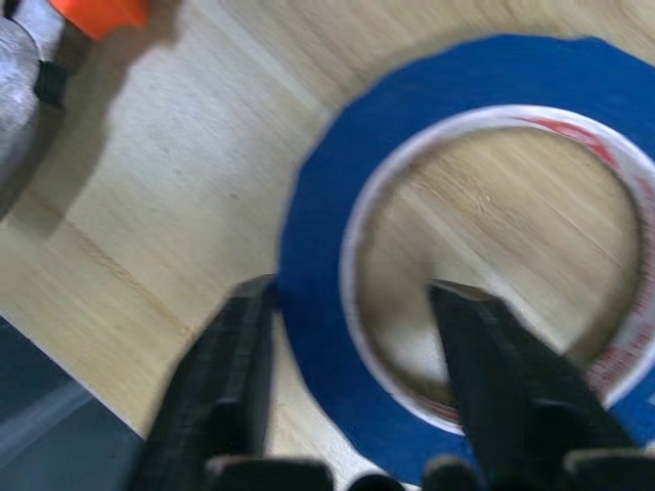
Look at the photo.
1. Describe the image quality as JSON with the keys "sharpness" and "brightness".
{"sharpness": "somewhat blurry", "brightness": "well lit"}
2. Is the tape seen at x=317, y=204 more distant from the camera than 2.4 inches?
yes
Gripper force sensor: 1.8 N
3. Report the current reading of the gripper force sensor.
The gripper force sensor reads 1.8 N.
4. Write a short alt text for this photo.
Black gripper over a blue tape roll on wood
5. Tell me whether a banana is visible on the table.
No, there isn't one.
